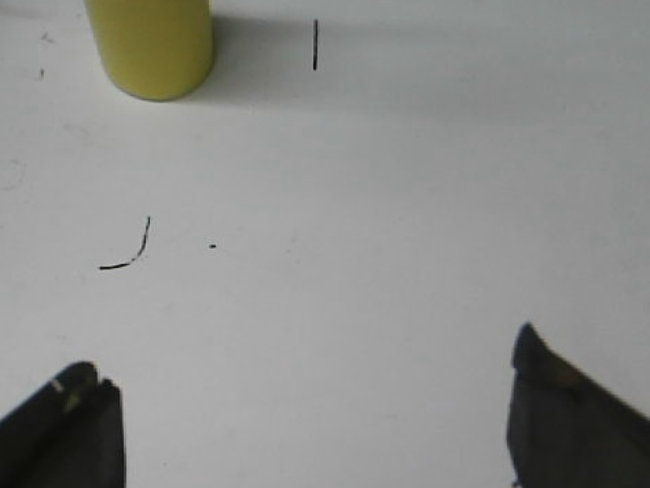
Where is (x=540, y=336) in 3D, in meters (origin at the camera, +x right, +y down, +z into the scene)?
(0.106, 0.045, 0.342)

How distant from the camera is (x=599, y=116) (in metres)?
0.406

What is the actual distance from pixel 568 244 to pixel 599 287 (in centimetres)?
2.7

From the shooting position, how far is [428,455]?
31.4 centimetres

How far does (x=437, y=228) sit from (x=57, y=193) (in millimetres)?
201

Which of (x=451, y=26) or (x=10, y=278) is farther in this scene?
(x=451, y=26)

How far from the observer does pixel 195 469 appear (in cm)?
30.0

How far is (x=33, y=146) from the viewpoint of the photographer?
35.6 centimetres

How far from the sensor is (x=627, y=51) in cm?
42.9

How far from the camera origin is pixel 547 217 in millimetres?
373

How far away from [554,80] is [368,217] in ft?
0.500

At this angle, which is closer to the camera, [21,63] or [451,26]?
[21,63]

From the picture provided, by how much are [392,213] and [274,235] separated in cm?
6.5

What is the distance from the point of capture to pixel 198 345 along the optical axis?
0.323m

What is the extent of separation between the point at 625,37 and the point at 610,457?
0.414 m

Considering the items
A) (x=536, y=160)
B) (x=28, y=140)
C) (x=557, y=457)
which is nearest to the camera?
(x=557, y=457)

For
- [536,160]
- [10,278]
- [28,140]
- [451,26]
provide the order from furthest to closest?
[451,26] → [536,160] → [28,140] → [10,278]

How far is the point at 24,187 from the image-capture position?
0.346m

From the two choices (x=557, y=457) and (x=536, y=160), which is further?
(x=536, y=160)

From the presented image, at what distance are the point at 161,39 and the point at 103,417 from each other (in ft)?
0.863

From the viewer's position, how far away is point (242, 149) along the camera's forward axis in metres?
0.371

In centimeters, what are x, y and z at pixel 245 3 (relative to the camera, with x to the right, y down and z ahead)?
(-4.9, -14.9, 41.3)

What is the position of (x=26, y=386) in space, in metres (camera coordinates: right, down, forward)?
(-0.135, 0.065, 0.307)
